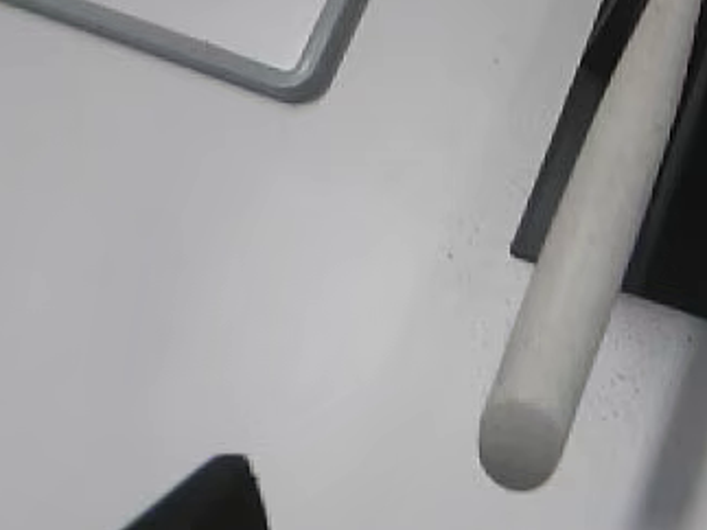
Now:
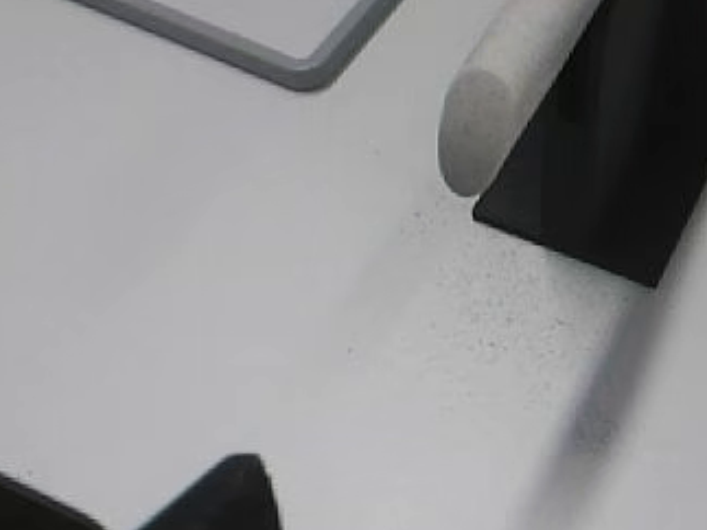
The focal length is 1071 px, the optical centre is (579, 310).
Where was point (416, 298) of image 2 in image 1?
[465, 364]
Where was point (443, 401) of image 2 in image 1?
hidden
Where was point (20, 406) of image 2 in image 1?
out of view
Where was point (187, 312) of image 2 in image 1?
[230, 409]
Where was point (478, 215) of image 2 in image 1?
[518, 252]
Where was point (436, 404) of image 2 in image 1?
[504, 489]
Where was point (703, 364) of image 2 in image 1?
out of view
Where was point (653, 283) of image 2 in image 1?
out of view
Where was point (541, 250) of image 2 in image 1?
hidden
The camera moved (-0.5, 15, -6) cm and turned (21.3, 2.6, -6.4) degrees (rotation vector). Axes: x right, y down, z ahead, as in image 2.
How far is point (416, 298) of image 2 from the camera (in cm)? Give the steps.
Same point in image 1: (465, 364)
Lens distortion: small
Without the rotation = (465, 364) rotated by (-21.3, -2.6, 6.4) degrees = (372, 774)
Parallax in y = 774 - 298 = 476 px
Pixels from centre = 774 - 310 = 464 px
Depth = (focal length · move down - pixels from centre · move ahead) / parallax = (1071 · 15 - 464 · (-6)) / 476 = (16065 - (-2784)) / 476 = 18849 / 476 = 39.6 cm
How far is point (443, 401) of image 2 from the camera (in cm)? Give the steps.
Same point in image 1: hidden, so can't triangulate
Depth ≈ 37.4 cm
